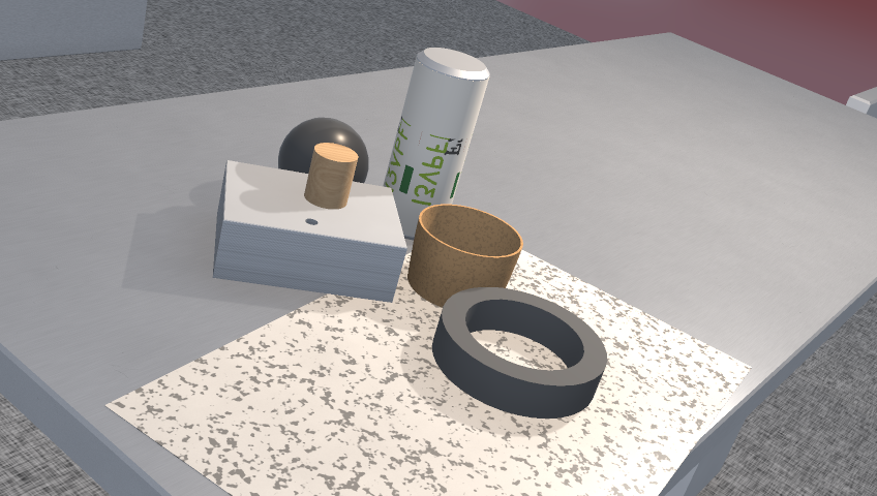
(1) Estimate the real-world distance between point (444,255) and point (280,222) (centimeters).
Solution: 11
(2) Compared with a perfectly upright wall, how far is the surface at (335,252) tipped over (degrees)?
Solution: 0
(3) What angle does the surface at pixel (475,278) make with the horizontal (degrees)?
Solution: 86
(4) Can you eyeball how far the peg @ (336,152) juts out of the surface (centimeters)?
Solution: 3
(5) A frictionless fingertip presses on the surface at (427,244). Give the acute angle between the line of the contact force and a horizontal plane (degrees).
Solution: 2
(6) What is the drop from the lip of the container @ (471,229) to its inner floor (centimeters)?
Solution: 4
